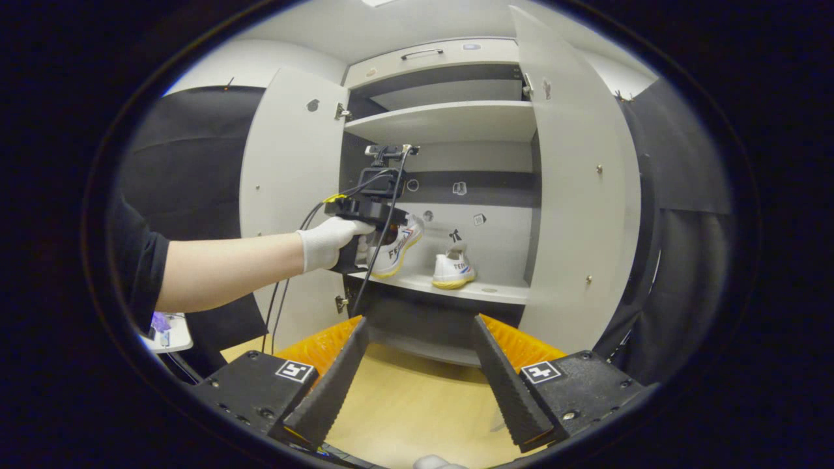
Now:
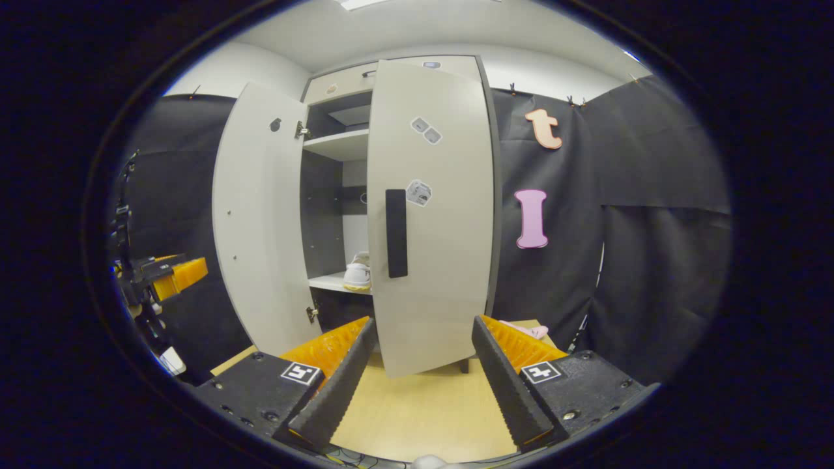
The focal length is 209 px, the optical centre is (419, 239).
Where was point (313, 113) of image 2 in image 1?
[354, 97]
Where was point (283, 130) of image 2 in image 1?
[321, 111]
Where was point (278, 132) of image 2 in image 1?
[316, 112]
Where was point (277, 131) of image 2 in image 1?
[315, 112]
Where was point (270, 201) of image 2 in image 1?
[304, 180]
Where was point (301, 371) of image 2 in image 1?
on the gripper
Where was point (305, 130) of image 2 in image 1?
[346, 112]
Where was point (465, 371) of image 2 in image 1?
hidden
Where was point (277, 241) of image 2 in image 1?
[310, 222]
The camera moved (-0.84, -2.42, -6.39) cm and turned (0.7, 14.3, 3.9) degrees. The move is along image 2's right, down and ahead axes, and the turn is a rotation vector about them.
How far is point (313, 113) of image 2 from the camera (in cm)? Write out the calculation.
Match in image 1: (354, 97)
Lens distortion: too large to triangulate
Depth by eye ≈ 47.0 cm
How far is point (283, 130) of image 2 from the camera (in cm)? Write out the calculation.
Match in image 1: (321, 111)
Lens distortion: too large to triangulate
Depth by eye ≈ 37.3 cm
